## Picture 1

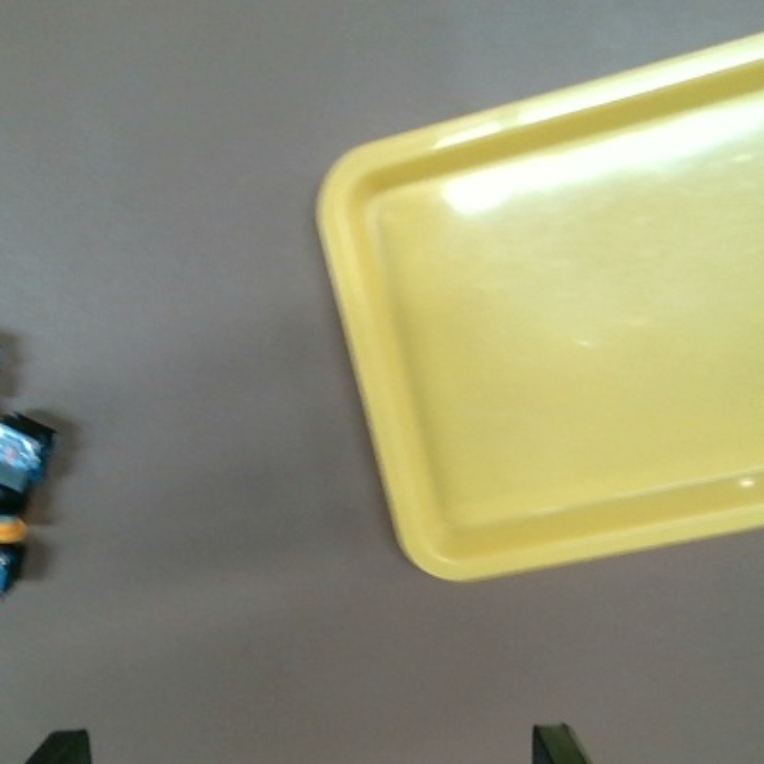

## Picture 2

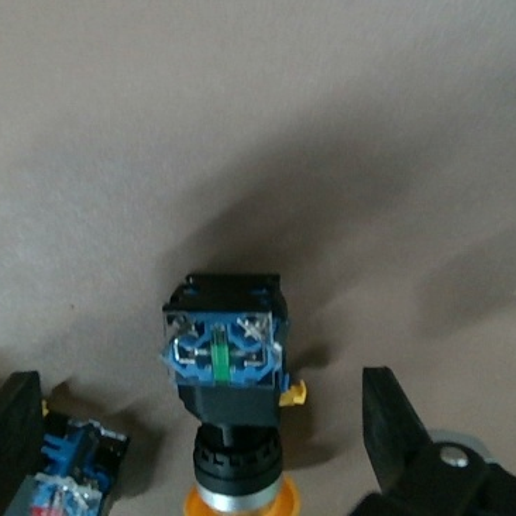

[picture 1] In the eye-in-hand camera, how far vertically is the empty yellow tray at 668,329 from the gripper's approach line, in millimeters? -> 108 mm up
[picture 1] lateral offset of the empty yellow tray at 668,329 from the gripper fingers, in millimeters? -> 194 mm to the right
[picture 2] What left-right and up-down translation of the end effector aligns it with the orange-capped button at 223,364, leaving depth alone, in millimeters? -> 6 mm to the right; 7 mm up
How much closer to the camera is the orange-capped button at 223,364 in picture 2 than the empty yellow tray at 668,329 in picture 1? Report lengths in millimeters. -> 283 mm
